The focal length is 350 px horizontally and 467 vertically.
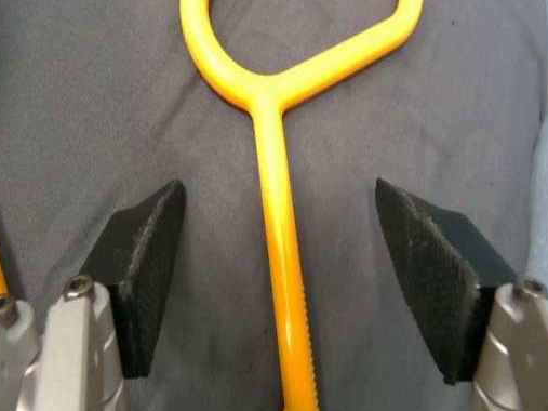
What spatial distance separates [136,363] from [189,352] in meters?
0.03

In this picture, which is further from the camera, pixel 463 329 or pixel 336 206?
pixel 336 206

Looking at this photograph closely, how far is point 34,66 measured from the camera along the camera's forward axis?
0.380 ft

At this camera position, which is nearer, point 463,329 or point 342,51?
point 463,329

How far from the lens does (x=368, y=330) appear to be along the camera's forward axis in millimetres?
145

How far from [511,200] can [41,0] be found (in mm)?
216

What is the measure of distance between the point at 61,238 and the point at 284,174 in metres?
0.08

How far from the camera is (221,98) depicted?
0.14 metres

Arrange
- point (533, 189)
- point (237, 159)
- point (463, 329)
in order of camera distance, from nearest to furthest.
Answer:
point (463, 329) < point (237, 159) < point (533, 189)

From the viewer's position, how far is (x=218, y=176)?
0.14 m

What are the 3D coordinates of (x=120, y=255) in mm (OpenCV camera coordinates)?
(-43, 10, 93)

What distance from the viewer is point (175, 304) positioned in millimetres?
123

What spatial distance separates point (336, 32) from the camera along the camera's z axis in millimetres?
164

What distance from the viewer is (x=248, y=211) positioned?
0.450ft

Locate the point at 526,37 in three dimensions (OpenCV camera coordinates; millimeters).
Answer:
(140, -70, 202)

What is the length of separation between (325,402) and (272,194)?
6.4 centimetres

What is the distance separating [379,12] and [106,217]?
0.14 m

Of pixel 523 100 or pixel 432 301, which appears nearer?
pixel 432 301

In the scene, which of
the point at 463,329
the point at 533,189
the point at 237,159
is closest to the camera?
the point at 463,329

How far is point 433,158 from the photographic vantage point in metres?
0.17

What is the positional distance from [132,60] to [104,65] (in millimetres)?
10

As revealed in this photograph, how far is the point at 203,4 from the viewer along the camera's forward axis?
0.14 m

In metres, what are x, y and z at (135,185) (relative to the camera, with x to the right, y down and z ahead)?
(-0.050, -0.005, 0.122)
